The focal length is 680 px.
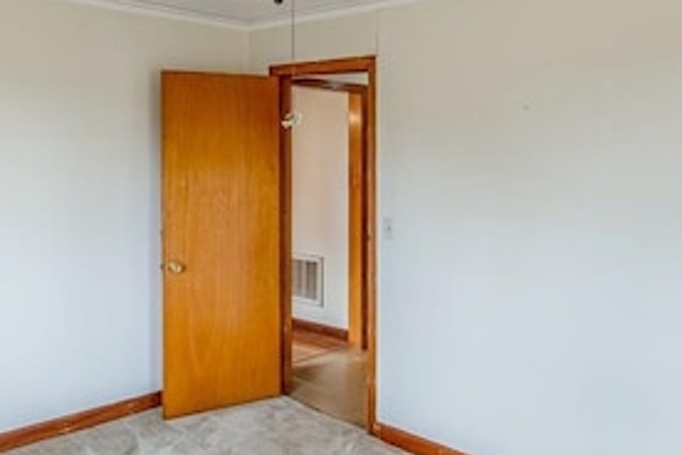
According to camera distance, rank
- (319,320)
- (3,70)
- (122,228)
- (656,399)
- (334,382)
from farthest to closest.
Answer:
(319,320) → (334,382) → (122,228) → (3,70) → (656,399)

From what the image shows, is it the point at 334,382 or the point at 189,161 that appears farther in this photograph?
the point at 334,382

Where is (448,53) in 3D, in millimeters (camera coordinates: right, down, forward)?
(529, -879, 3330)

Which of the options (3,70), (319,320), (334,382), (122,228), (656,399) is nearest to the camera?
(656,399)

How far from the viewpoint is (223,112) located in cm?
401

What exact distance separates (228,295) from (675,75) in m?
2.68

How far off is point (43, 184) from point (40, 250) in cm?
35

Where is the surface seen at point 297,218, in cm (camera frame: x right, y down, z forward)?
(-39, -10, 595)

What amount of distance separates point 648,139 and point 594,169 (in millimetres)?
249

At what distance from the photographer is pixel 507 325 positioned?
10.6ft

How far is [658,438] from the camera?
9.16 feet

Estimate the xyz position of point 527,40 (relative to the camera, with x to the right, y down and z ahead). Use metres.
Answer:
(0.84, -0.86, 3.03)

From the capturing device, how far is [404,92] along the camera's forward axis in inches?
139

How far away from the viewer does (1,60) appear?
3.30m

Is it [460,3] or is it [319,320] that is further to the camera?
[319,320]

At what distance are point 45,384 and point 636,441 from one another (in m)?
2.87

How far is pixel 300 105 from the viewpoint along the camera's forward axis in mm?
5661

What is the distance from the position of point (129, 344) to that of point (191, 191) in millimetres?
965

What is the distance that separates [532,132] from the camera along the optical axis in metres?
3.05

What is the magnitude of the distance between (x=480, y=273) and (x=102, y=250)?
2.09m

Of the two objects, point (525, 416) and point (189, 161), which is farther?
point (189, 161)

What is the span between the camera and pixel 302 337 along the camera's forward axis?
582 cm

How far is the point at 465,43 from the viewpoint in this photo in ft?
10.7
